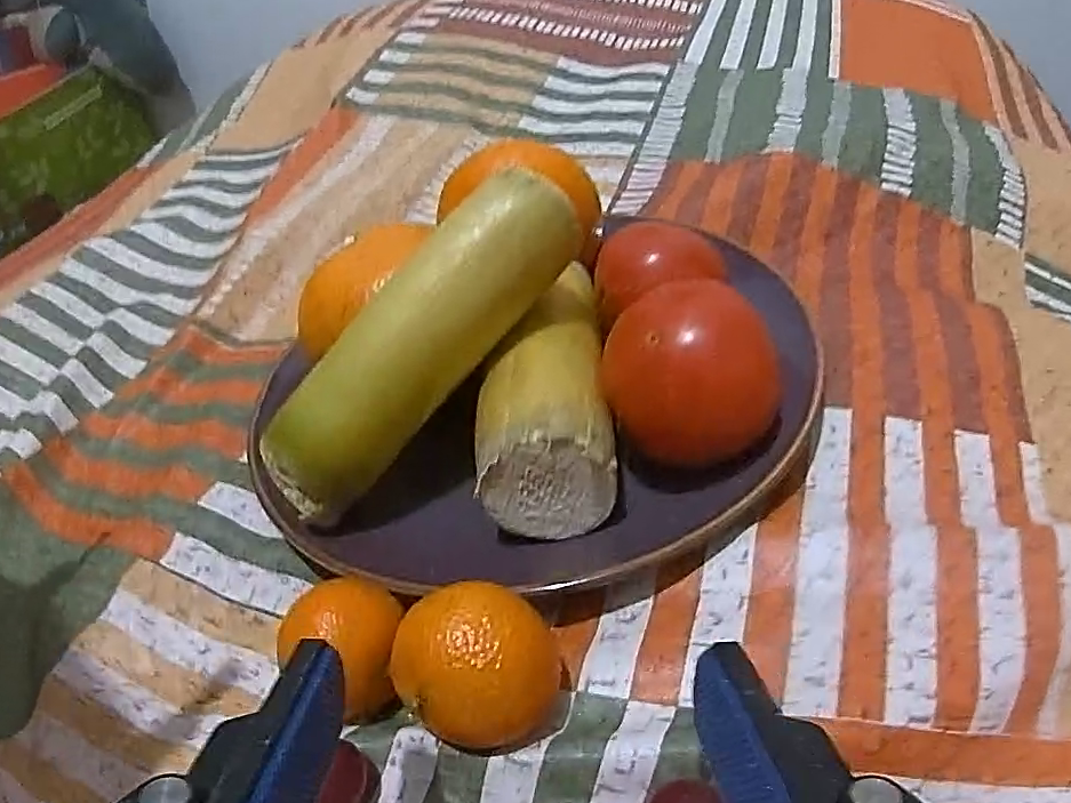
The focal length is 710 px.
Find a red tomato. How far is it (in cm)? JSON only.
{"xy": [690, 380], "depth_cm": 17.0}
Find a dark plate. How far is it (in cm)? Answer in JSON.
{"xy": [417, 535], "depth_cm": 20.2}
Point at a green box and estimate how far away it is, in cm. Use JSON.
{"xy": [68, 143], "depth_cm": 114.5}
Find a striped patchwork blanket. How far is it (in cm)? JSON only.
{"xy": [1052, 571], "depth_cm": 13.9}
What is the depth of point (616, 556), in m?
0.171
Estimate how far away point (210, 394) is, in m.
0.267
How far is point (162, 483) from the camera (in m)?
0.235
